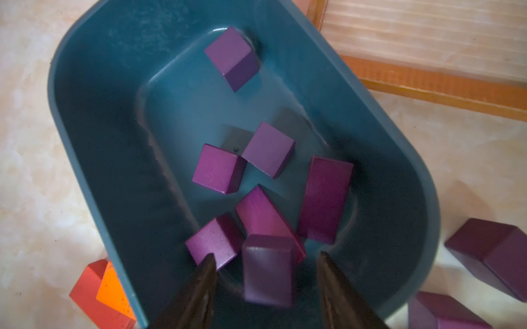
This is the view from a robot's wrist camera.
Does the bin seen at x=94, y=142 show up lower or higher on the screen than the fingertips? In the photo, the bin seen at x=94, y=142 appears higher than the fingertips.
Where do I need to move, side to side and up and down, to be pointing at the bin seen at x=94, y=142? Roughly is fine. 12cm left and 4cm up, then it's aligned.
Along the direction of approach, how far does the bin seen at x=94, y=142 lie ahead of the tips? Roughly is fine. Something like 6cm.
